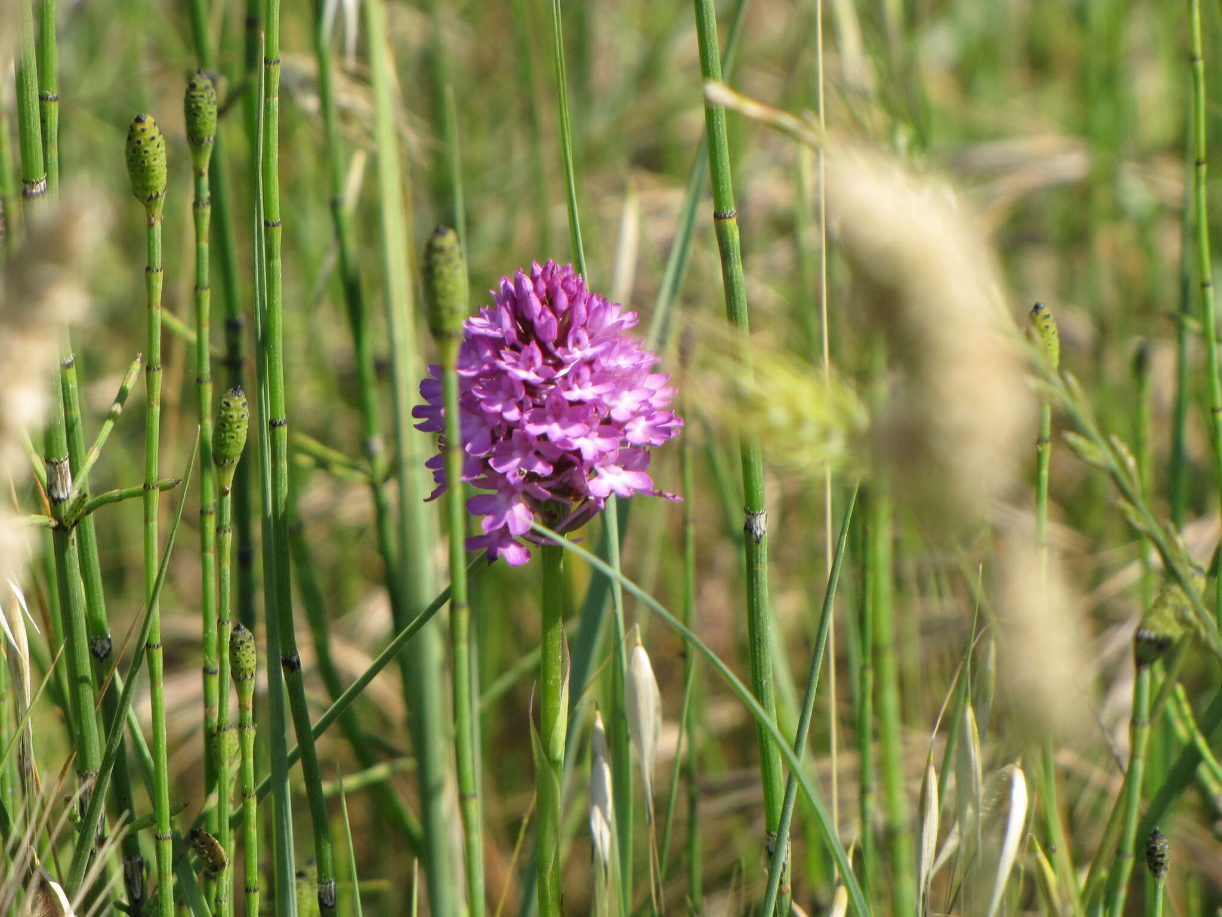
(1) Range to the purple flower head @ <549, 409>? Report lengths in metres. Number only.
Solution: 0.274
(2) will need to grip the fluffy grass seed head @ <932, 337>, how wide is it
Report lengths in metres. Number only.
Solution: 0.015
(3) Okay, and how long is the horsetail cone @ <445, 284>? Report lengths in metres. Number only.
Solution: 0.015
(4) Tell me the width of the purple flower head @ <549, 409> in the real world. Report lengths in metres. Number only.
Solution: 0.044
